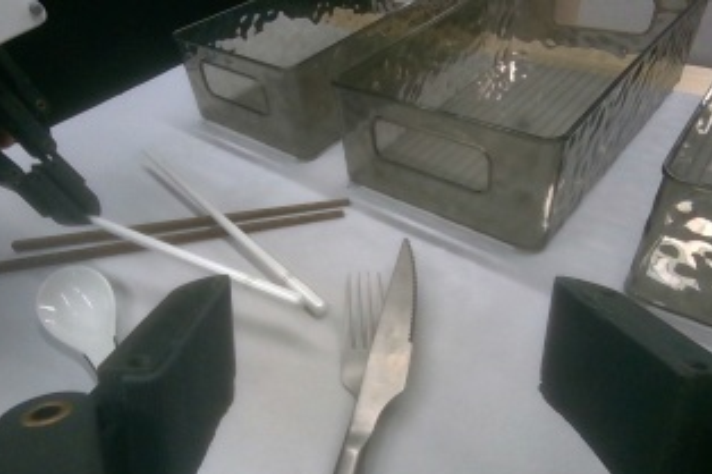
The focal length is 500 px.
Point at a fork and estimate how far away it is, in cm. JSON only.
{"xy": [363, 284], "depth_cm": 29.2}
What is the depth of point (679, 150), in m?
0.217
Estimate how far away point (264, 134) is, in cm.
41.1
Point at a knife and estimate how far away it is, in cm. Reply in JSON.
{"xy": [388, 357], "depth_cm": 23.3}
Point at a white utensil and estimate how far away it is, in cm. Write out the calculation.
Location: (75, 305)
Edges: (59, 339), (110, 284)
Size in pixels = sqrt((110 - 59)**2 + (339 - 284)**2) = 75 px
Actual size ~ 4.1 cm
Distance = focal length * actual size / size in pixels = 500 * 4.1 / 75 = 27.3 cm
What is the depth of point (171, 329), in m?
0.074
